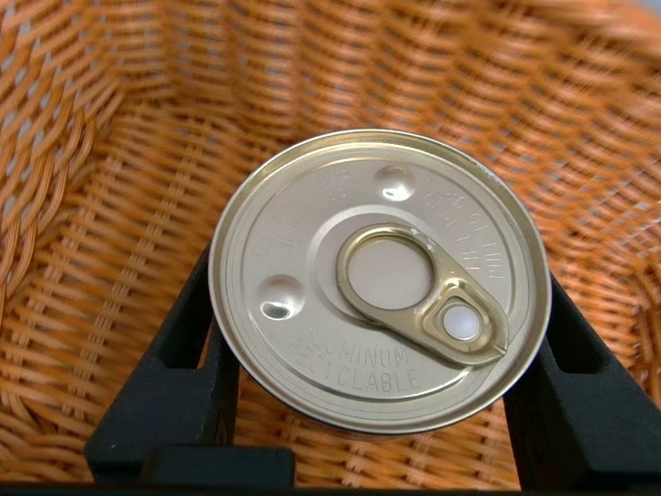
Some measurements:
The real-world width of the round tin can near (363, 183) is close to 6.7 cm.
